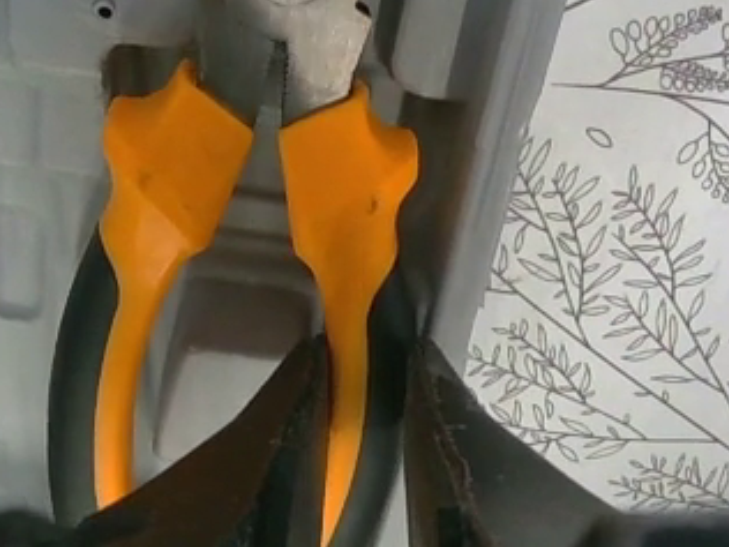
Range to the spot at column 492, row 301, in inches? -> Roughly 7.0 inches.
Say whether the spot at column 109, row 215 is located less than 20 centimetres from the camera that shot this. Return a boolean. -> True
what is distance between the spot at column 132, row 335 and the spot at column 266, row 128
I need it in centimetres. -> Roughly 3.8 centimetres.
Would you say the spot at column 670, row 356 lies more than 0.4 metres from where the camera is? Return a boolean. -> False
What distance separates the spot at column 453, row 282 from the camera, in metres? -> Roughly 0.145 metres.
